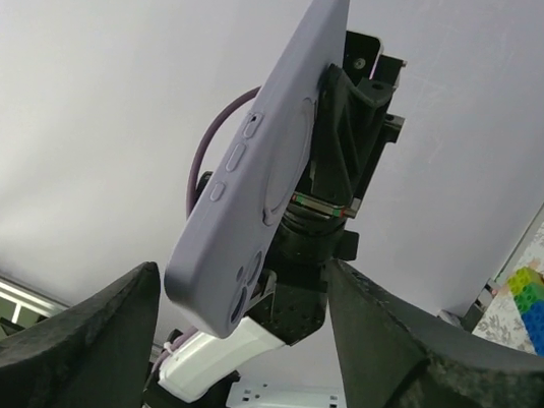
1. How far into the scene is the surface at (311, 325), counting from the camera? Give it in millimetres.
388 millimeters
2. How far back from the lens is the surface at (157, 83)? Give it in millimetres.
720 millimeters
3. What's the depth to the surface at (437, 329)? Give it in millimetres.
90 millimeters
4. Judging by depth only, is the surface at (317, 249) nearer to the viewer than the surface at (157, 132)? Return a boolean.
true
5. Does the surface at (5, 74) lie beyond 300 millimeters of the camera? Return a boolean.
true
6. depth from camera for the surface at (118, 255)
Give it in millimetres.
794 millimeters
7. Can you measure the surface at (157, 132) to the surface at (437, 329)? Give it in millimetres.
704 millimeters
